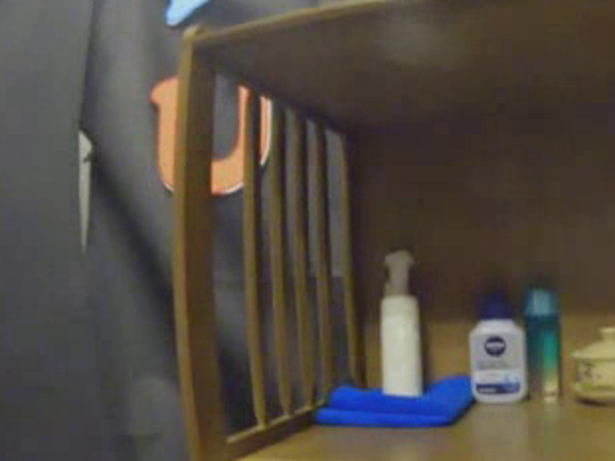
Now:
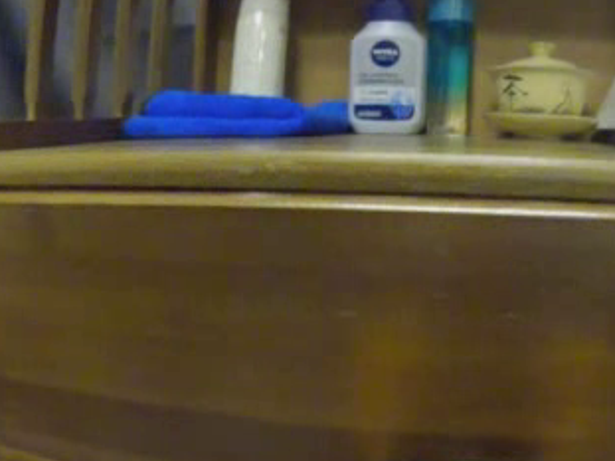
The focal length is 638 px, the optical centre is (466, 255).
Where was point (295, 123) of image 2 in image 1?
[443, 417]
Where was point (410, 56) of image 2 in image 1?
[513, 346]
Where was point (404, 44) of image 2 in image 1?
[508, 337]
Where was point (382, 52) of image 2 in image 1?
[493, 345]
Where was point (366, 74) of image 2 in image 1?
[482, 362]
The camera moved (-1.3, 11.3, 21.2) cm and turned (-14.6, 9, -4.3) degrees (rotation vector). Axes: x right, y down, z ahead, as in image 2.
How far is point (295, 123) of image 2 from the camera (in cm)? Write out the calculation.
In image 1: (443, 417)
Lens distortion: too large to triangulate
Estimated depth ≈ 40.0 cm
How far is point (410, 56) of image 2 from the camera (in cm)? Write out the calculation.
In image 1: (513, 346)
Lens distortion: too large to triangulate
Estimated depth ≈ 48.5 cm
